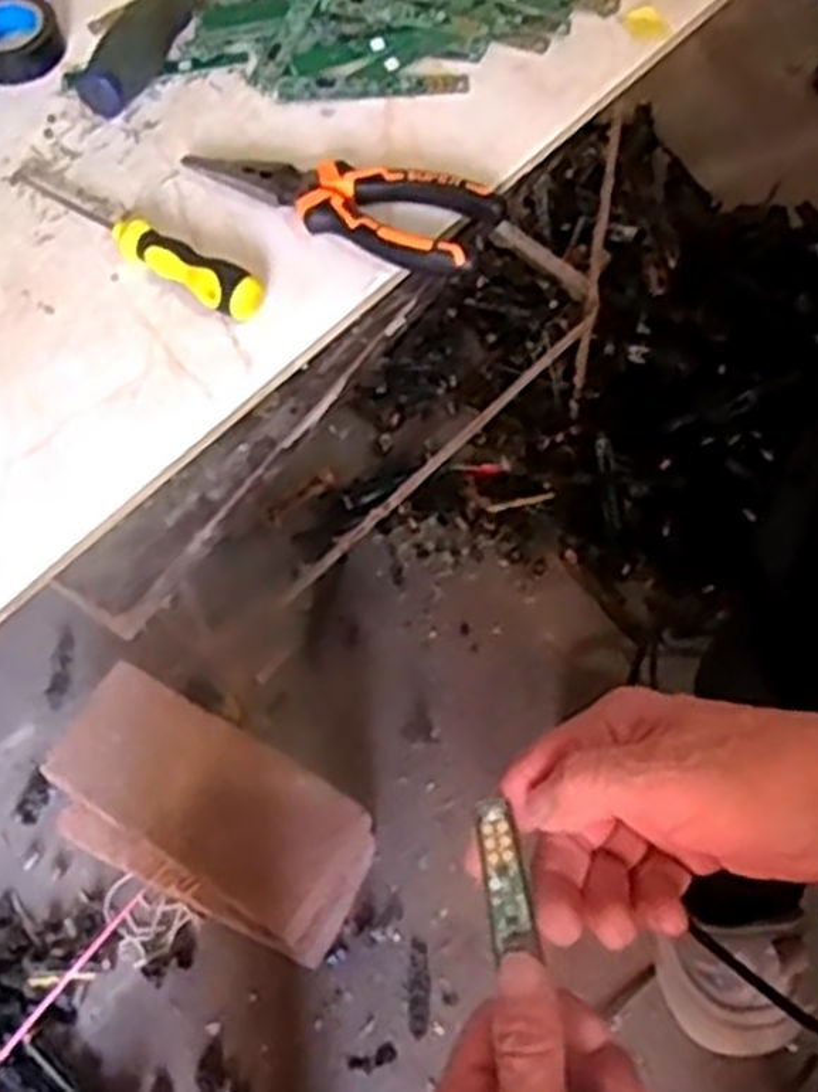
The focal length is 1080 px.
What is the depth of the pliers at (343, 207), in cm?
52.0
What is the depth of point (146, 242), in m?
0.495
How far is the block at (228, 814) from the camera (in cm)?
79.2
